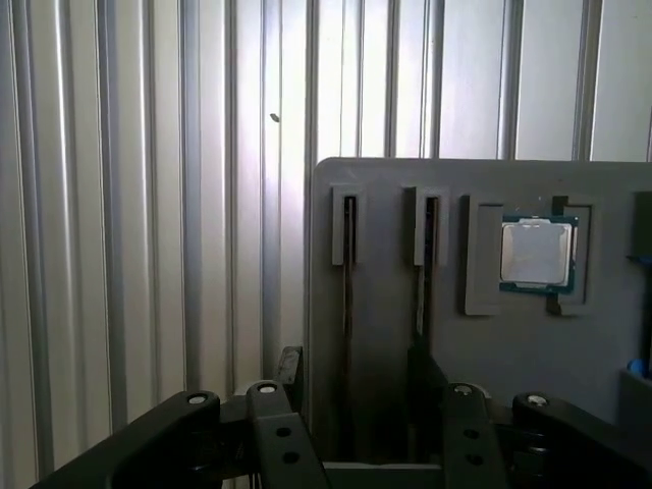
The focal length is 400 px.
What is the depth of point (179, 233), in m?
0.20
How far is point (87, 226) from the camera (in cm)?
20.2
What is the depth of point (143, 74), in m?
0.20
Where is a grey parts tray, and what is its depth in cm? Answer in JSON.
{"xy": [510, 343], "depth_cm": 20.5}
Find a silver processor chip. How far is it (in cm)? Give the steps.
Position in the image: (537, 243)
Endpoints: (535, 289), (538, 218)
Size in the image = √((538 − 535)² + (289 − 218)²) = 71 px
Actual size ≈ 3.4 cm
Distance = focal length × actual size ÷ size in the image = 400 × 3.4 ÷ 71 = 19.2 cm
